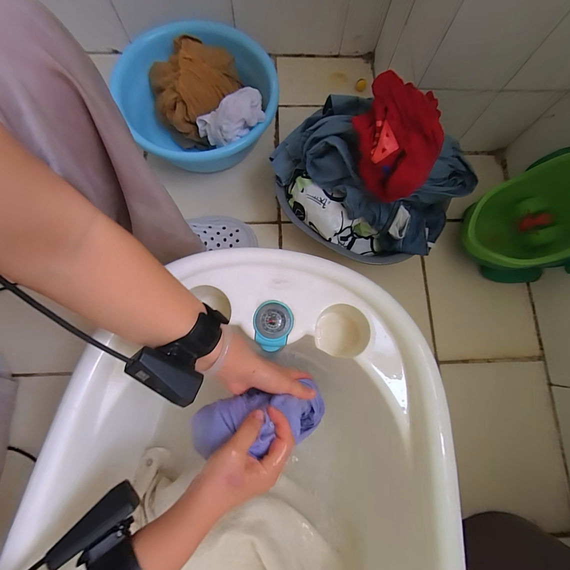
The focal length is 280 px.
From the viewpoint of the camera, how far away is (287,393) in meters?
0.369

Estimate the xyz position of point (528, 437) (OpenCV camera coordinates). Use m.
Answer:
(0.464, 0.290, 0.536)

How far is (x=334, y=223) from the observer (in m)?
0.465

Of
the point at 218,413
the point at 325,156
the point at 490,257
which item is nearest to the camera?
the point at 218,413

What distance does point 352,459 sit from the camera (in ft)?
1.465

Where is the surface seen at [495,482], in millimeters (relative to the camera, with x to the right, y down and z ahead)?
(381, 357, 509)

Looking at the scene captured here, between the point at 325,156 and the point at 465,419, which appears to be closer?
the point at 325,156

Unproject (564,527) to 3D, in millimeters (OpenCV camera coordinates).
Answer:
(499, 434, 502)

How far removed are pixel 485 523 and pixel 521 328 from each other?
1.216 feet

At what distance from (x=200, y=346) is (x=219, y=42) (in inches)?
24.83

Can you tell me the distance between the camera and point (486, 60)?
0.466m

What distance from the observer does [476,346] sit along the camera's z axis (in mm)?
572

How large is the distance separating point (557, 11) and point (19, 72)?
647 mm

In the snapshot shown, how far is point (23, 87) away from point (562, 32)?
68.7cm

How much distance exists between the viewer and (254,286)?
0.365 meters

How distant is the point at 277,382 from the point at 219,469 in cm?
11.4

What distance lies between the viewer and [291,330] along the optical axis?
0.355 metres

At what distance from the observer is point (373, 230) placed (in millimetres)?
498

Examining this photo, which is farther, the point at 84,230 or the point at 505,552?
the point at 505,552

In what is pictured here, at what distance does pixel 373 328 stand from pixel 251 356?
15.7cm

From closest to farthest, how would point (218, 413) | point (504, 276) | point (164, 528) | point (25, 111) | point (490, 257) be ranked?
point (25, 111)
point (164, 528)
point (218, 413)
point (490, 257)
point (504, 276)

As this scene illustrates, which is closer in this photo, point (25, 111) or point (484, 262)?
point (25, 111)

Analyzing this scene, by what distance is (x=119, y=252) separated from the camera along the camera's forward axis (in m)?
0.232
